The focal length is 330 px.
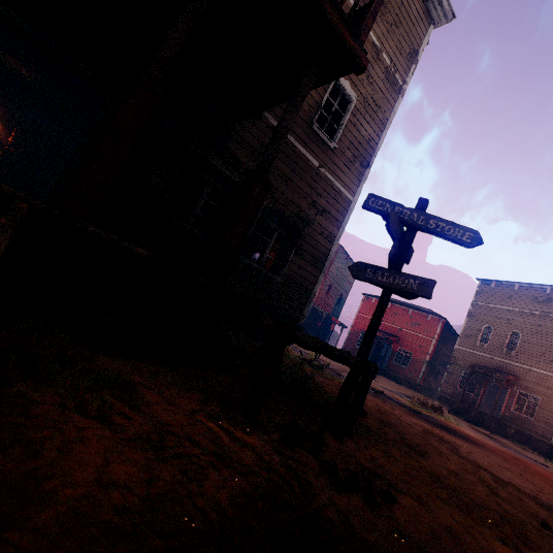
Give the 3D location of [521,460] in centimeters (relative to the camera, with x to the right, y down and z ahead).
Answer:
(858, 643, 1090)

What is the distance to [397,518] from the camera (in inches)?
86.1

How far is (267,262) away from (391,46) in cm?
742

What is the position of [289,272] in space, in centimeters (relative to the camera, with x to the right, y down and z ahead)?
(38, -9, 868)

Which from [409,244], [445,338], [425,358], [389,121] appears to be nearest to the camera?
[409,244]

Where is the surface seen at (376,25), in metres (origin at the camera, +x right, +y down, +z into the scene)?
(2.78, -6.91, 9.07)

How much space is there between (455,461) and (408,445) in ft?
3.70

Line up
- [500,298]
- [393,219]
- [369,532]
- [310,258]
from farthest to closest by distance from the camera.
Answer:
[500,298] > [310,258] > [393,219] > [369,532]

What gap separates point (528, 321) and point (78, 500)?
94.4 feet

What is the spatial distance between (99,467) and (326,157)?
8619mm

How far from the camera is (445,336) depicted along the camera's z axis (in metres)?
29.7

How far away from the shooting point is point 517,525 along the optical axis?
127 inches

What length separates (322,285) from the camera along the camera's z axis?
34718 millimetres

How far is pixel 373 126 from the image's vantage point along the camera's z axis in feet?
31.6

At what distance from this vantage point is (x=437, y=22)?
10.4 metres

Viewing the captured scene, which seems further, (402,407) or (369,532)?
(402,407)

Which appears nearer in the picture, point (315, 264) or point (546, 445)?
point (315, 264)

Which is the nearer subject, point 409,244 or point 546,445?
point 409,244

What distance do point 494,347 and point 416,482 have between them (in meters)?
25.8

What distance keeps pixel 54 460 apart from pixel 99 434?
0.96 ft

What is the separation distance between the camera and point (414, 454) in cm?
445

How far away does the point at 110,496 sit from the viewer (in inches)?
52.4

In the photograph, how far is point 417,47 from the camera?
10.2m
